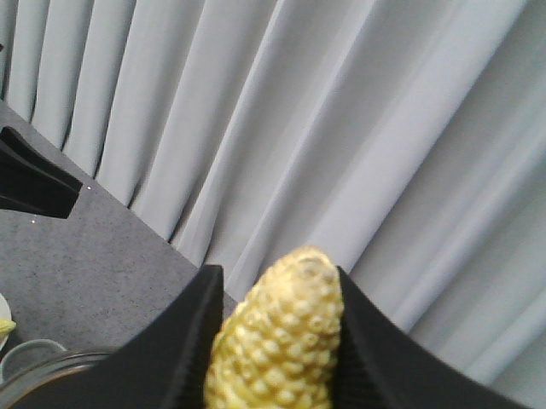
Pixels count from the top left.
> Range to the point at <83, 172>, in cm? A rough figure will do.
approximately 99 centimeters
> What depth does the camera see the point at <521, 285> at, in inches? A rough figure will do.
approximately 22 inches
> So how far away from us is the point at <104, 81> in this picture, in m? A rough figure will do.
approximately 0.87 meters
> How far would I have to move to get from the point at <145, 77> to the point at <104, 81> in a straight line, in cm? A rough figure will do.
approximately 11 centimeters
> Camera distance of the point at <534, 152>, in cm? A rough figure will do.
approximately 50 centimeters
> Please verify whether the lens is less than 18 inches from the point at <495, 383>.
no
